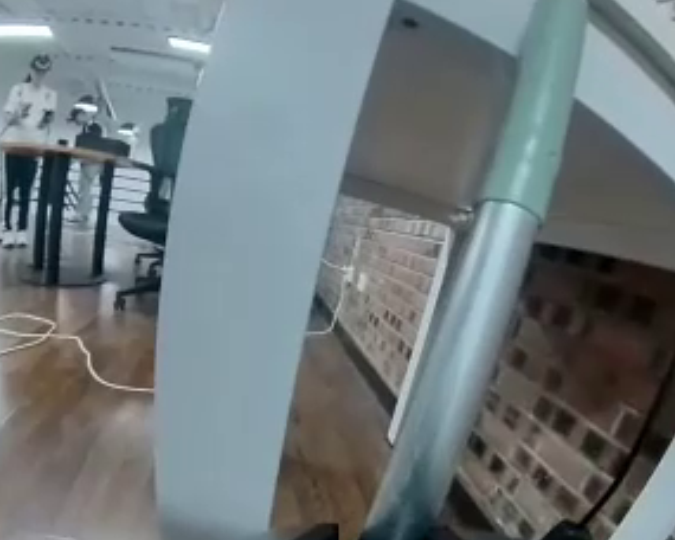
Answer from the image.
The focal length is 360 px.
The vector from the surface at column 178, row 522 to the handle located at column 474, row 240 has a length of 162 millimetres.
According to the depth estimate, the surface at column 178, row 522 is 125 millimetres from the camera.
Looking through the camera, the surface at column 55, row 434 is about 716 millimetres away.
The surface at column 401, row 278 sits 1381 millimetres from the camera.
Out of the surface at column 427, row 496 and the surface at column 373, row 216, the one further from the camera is the surface at column 373, row 216.
